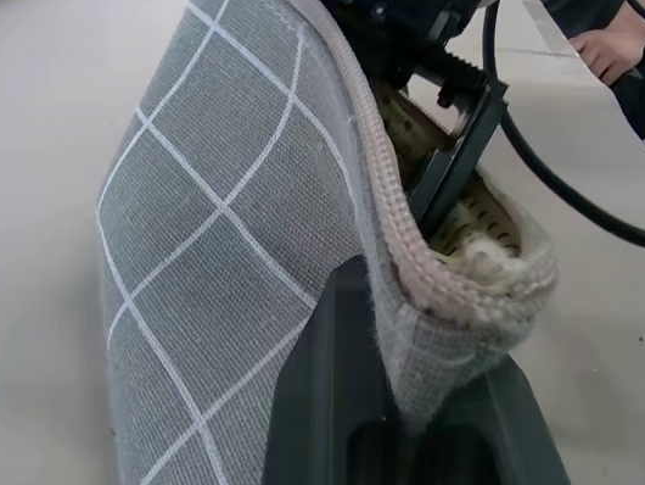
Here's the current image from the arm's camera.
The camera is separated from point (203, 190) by 12 cm.
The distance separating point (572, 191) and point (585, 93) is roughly 18 cm.
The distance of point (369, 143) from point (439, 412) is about 4 cm.
